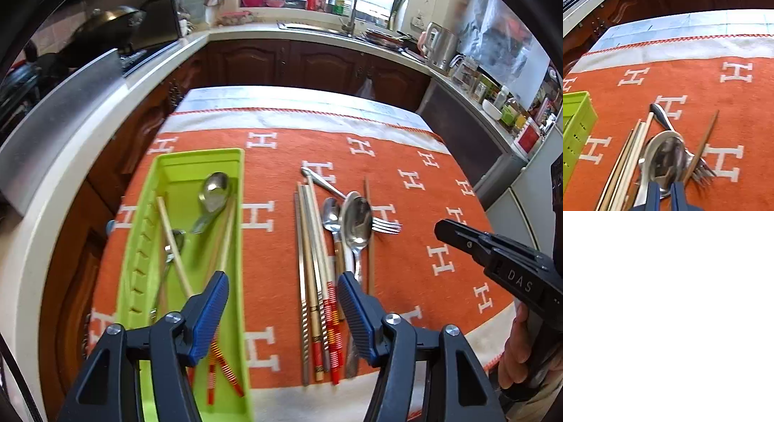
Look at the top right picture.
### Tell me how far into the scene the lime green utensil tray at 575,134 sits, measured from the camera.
28.4 cm.

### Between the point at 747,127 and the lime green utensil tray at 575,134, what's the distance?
22.3 cm.

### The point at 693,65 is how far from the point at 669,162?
18.9 cm.

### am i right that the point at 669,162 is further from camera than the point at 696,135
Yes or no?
No.

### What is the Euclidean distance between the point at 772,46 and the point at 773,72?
7.0 cm.

